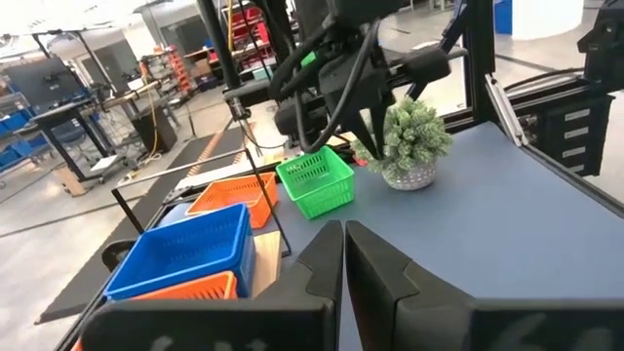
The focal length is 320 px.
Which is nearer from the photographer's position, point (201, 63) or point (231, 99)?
point (231, 99)

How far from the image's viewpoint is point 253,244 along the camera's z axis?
1.411 feet

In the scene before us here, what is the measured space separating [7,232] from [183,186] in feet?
13.27

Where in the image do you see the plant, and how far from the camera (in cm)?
[409,141], 46.6 cm

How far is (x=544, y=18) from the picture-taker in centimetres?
343.0

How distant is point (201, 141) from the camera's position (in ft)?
13.40

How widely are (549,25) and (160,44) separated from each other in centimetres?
493.0

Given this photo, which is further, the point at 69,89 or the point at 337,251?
the point at 69,89

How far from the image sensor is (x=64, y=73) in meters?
3.47

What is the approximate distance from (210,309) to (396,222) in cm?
45.4

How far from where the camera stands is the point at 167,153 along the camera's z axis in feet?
13.48

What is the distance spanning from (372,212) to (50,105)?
421.5 centimetres

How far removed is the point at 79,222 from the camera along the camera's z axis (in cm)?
310.1

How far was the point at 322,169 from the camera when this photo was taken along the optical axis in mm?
654

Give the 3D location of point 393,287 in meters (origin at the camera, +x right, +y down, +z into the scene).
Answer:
(0.016, 0.021, 0.062)

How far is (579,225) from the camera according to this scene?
0.37m

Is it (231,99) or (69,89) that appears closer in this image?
(231,99)

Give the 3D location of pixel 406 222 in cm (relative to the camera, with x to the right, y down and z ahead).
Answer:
(13.3, 6.5, 45.9)

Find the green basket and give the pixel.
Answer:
[314, 182]
